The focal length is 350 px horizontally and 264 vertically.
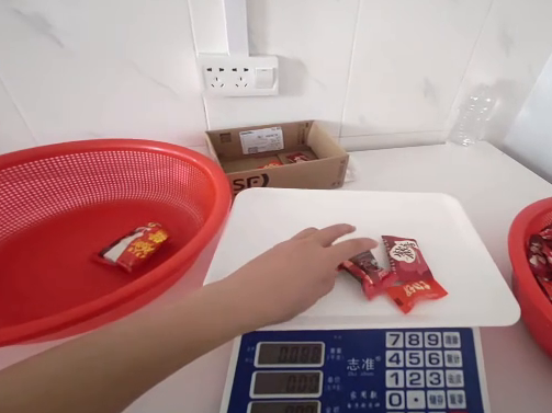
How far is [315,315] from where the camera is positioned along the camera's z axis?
36.0cm

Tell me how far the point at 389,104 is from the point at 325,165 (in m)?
0.238

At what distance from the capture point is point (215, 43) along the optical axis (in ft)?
1.569

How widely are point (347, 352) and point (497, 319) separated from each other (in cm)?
14.6

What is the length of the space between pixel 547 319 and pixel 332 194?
288 millimetres

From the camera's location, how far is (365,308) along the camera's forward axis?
0.355 meters

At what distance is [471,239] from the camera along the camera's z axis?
1.326 feet

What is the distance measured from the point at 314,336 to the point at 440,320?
11.9 centimetres

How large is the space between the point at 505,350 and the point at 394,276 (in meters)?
0.179

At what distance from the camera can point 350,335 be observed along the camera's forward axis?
361 mm

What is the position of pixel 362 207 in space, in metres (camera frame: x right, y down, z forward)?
(0.115, 0.003, 0.461)

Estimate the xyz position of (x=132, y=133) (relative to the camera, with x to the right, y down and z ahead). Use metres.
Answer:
(-0.239, -0.168, 0.623)

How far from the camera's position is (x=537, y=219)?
43.1 cm

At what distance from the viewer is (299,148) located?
27.11 inches

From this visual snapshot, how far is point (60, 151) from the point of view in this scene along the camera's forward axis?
530 millimetres

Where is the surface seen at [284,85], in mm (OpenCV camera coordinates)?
(11, -279, 573)

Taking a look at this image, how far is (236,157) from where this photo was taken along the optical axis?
2.234ft
